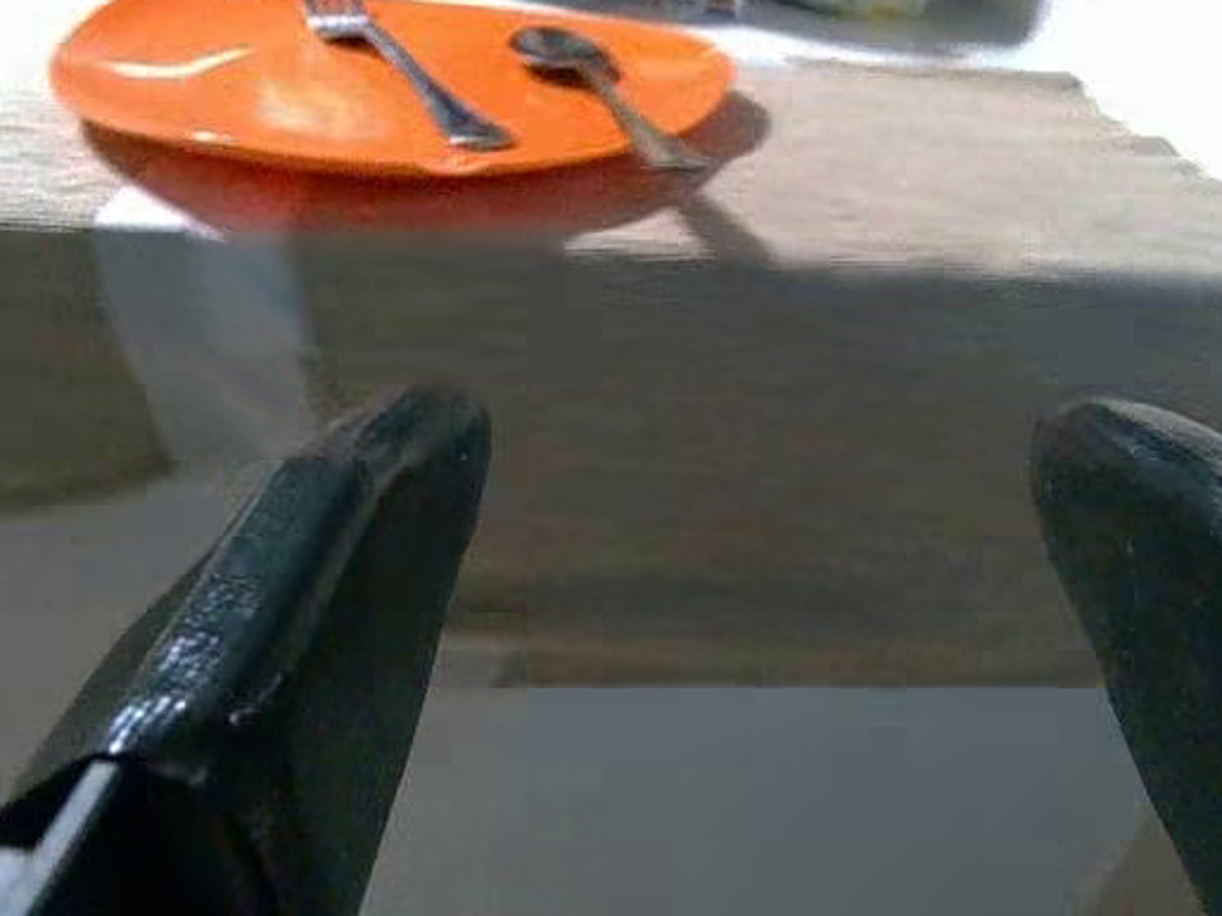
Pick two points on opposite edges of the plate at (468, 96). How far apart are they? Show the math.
Physical size ≈ 21.1 cm
Endpoints: (54, 47), (702, 124)
Size in pixels = √((702 − 54)² + (124 − 47)²) = 653 px
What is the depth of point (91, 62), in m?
0.310
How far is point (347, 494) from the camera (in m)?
0.071
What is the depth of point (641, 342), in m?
0.274
